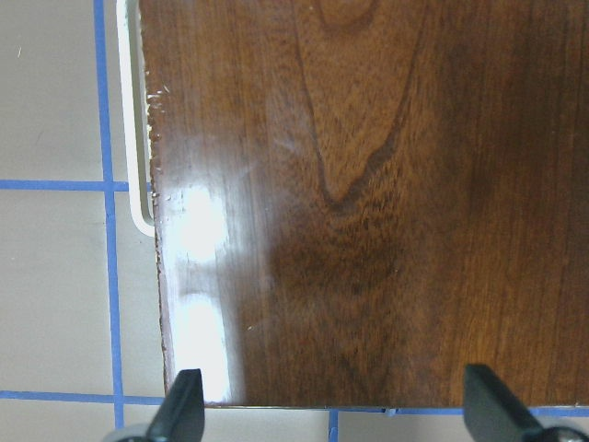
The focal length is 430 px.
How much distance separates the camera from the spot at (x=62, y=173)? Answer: around 0.443 metres
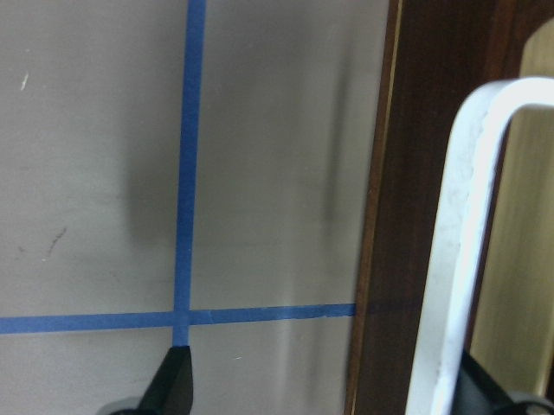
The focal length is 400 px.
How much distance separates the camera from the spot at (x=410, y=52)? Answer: around 0.237 metres
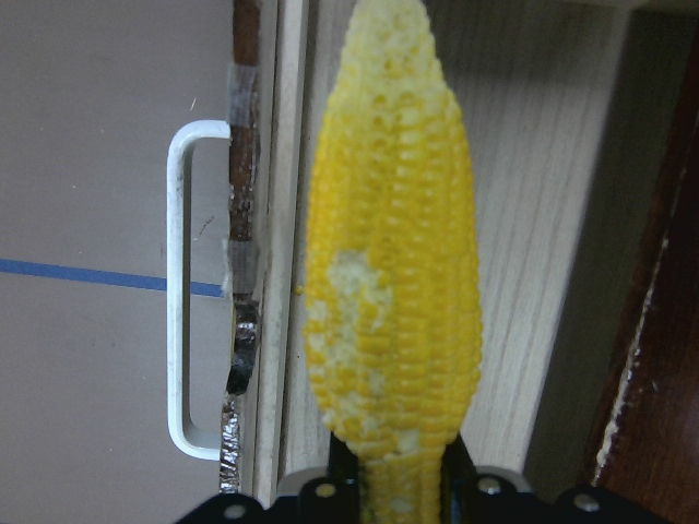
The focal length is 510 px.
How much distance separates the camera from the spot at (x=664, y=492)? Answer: around 0.207 metres
